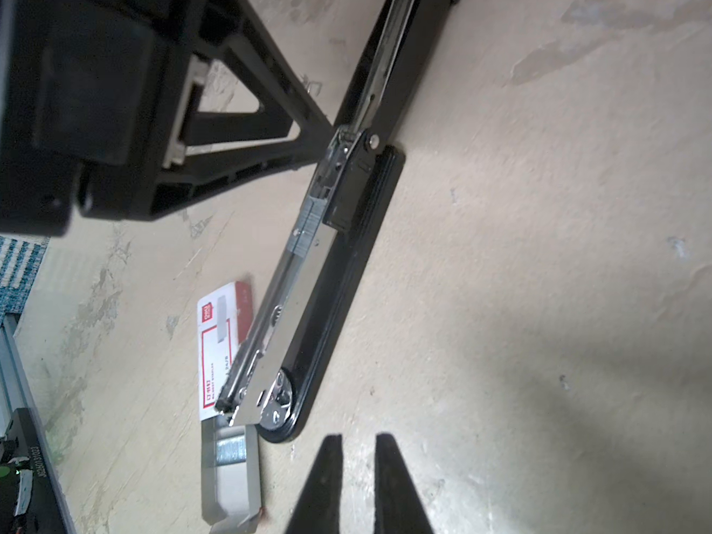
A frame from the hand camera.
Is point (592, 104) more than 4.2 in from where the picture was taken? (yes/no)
Yes.
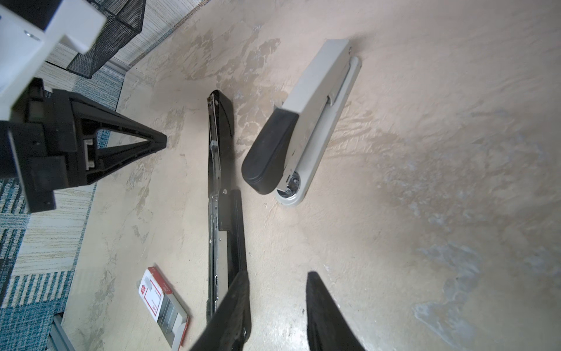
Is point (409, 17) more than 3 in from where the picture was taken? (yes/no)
Yes.
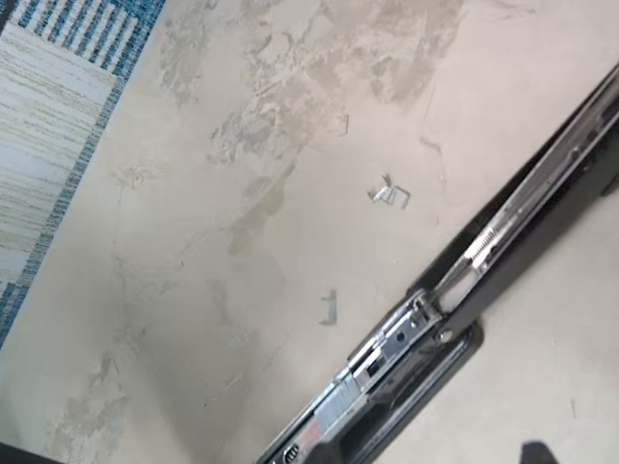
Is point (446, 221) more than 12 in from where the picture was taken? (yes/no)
No.
